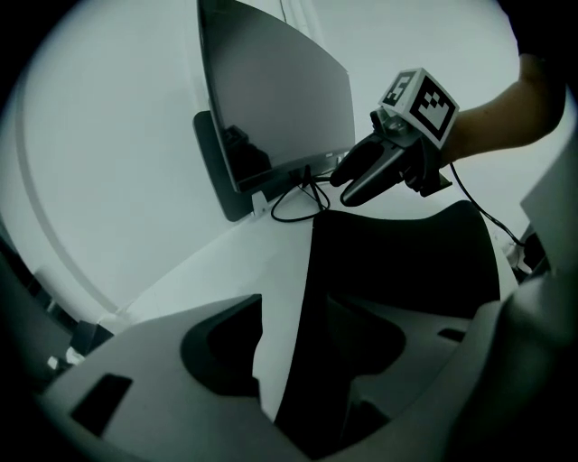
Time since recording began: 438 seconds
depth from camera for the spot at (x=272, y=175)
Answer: About 0.228 m.
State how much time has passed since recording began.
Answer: 438 seconds
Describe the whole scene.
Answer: A monitor stands on a white table against a pale wall, with dark cables bunched near its base. A black cloth or mat lies on the table, and an arm reaches in from the right with a black device carrying a cube printed with black-and-white square markers. Dark gripper fingers show in the foreground.
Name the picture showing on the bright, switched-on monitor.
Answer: None; the monitor's screen is dark.
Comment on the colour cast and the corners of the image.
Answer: Cool greenish tint, with blacked-out corners.
